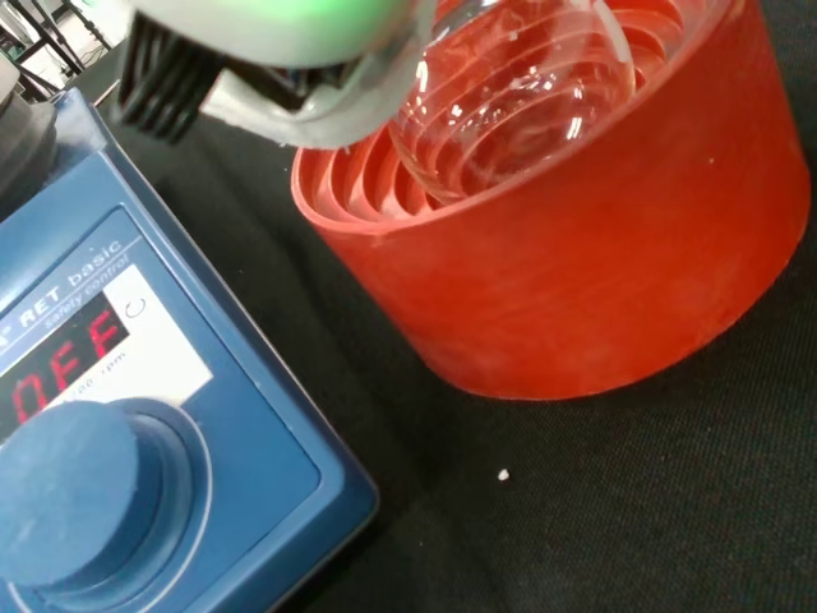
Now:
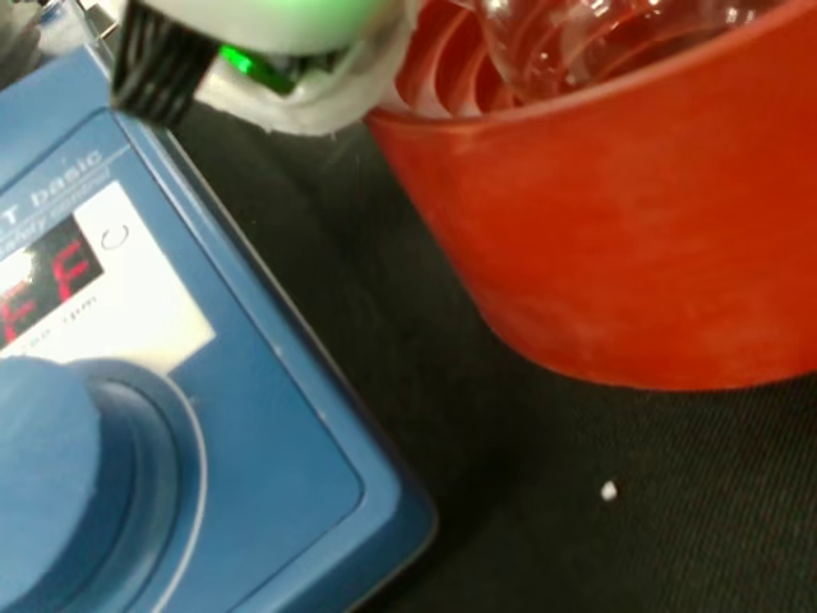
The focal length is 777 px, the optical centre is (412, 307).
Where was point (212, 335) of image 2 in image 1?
[211, 376]
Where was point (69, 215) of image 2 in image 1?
[100, 291]
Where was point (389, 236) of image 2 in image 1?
[352, 289]
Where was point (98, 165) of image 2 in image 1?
[118, 252]
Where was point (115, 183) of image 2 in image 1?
[132, 266]
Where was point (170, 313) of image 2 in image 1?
[180, 363]
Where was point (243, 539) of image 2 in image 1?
[239, 519]
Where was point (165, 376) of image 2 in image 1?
[178, 407]
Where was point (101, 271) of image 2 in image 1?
[127, 333]
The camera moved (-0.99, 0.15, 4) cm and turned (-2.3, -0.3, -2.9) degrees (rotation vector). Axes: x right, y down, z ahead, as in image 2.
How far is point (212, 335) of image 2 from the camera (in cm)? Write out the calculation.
Same point in image 1: (211, 376)
Lens distortion: small
Corrected for the turn = (211, 376) rotated by (2.3, 0.3, 2.9) degrees = (213, 334)
Disparity in x = 213 − 212 = 1 px, too small to triangulate
Estimated depth ≈ 10.4 cm
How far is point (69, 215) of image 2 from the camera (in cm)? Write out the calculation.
Same point in image 1: (100, 291)
Lens distortion: small
Corrected for the turn = (100, 291) rotated by (2.3, 0.3, 2.9) degrees = (106, 244)
Disparity in x = 106 − 69 = 37 px
Pixels from centre = 106 − 412 = -306 px
Depth = (focal length × move right − pixels from centre × move ahead) ÷ disparity = (777 × (-0.99) − (-306) × 4) ÷ 37 = (-769.23 − (-1224)) ÷ 37 = 454.77 ÷ 37 = 12.3 cm
